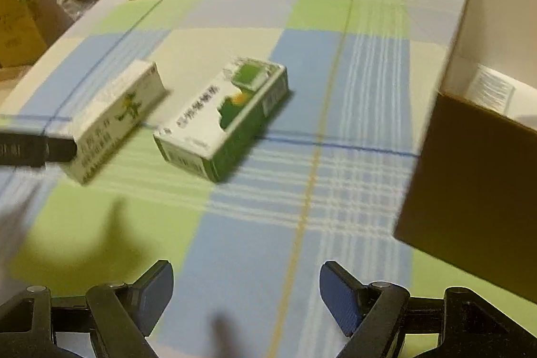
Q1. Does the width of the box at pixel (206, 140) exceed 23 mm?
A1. yes

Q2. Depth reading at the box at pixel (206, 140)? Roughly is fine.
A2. roughly 255 mm

